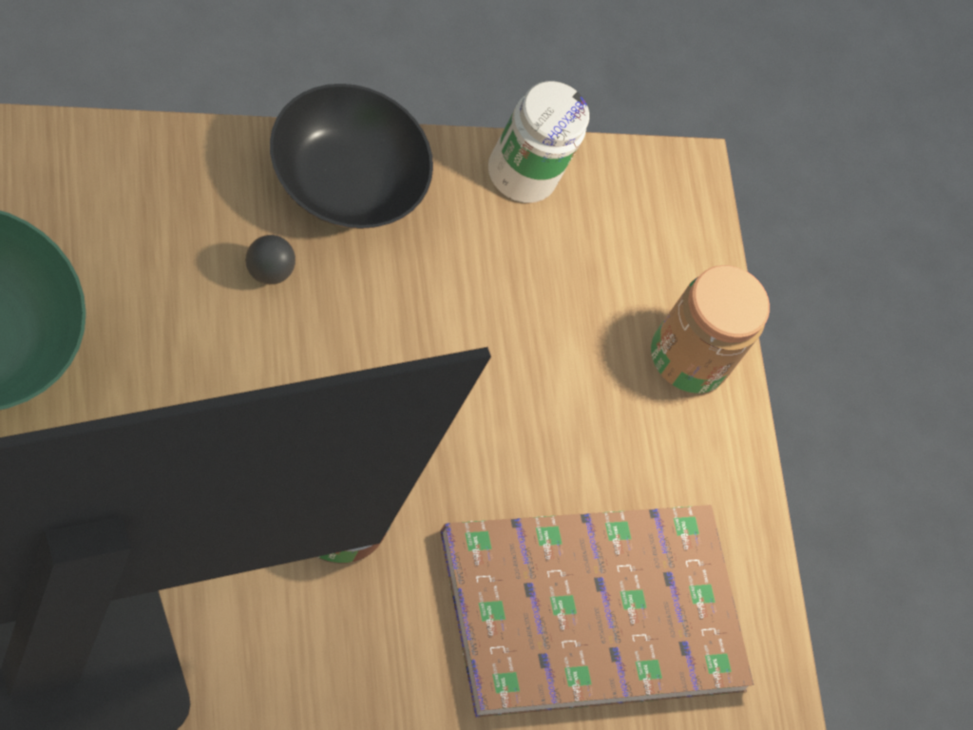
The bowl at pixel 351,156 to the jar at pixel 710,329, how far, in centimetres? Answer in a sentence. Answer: My estimate is 36 cm.
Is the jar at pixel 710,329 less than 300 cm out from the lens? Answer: Yes
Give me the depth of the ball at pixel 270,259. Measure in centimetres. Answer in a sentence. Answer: Its depth is about 226 cm.
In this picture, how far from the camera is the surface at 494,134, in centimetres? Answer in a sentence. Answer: It's about 243 cm away.
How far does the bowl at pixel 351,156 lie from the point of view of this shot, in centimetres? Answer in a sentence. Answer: I'd say 237 cm.
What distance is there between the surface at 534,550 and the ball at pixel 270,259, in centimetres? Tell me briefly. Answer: Looks like 33 cm.
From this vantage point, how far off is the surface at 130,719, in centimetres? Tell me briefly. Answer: Roughly 208 cm from the viewpoint.
